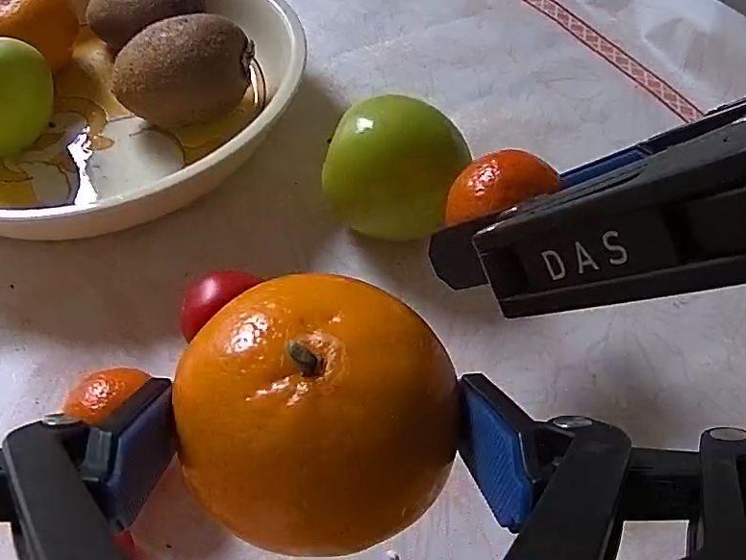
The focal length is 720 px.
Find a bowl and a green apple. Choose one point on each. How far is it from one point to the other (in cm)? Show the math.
Bowl: pixel (101, 171), depth ≈ 30.0 cm
Green apple: pixel (395, 158), depth ≈ 25.2 cm
Difference in the image plane ≈ 12.1 cm
Depth difference = 30.0 - 25.2 = 4.8 cm
Distance = √(difference in the image plane² + depth difference²) = √(12.1² + 4.8²) = 13.0 cm
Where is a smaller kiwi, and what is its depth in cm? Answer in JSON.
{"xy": [128, 2], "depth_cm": 33.3}
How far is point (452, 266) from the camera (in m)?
0.193
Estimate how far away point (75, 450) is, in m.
0.105
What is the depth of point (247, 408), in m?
0.125
